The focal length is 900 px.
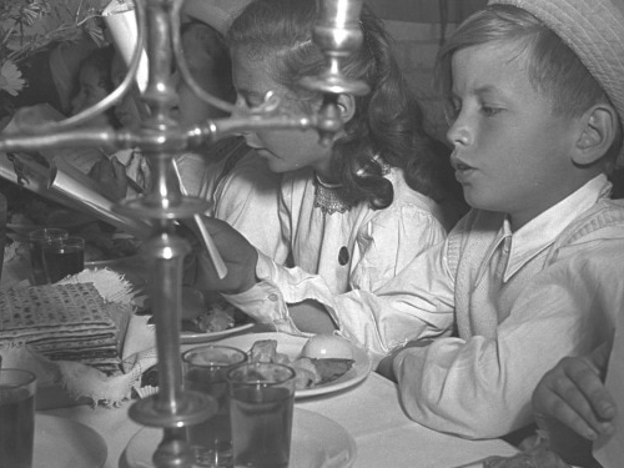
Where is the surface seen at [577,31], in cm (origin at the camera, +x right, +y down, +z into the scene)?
(39, -30, 132)

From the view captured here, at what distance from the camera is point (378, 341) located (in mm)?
1568

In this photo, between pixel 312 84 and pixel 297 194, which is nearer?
pixel 312 84

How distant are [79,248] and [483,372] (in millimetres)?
781

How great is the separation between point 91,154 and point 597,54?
128cm

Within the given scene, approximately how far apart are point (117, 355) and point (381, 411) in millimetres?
359

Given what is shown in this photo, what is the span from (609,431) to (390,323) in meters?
0.69

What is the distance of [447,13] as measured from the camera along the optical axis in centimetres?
313

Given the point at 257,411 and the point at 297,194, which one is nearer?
the point at 257,411

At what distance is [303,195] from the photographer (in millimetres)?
2002

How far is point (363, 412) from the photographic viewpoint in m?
1.12

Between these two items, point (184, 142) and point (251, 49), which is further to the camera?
point (251, 49)

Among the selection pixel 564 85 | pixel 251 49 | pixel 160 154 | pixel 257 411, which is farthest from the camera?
pixel 251 49

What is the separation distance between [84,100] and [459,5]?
1.31 m

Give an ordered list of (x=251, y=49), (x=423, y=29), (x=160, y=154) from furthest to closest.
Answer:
(x=423, y=29), (x=251, y=49), (x=160, y=154)

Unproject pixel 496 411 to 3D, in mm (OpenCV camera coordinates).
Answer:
(226, 217, 1107)

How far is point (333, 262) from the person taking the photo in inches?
74.3

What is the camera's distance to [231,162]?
7.90 feet

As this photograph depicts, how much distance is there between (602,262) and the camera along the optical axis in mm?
1237

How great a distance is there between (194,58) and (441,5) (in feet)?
3.59

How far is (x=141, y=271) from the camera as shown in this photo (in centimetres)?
167

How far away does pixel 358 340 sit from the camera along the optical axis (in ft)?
5.12

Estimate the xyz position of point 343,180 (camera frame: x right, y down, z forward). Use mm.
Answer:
(65, -110, 1856)
